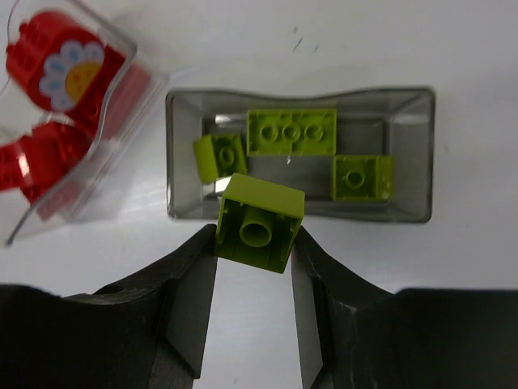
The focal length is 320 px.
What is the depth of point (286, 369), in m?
0.267
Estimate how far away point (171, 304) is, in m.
0.076
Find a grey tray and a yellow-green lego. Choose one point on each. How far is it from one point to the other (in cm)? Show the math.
Grey tray: at (387, 121), depth ≈ 24.6 cm
Yellow-green lego: at (261, 212), depth ≈ 13.7 cm
Offset in the image plane ≈ 11.5 cm
Depth offset = 24.6 - 13.7 = 10.9 cm
Distance = sqrt(offset in the image plane^2 + depth offset^2) = sqrt(11.5^2 + 10.9^2) = 15.8 cm
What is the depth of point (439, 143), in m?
0.247
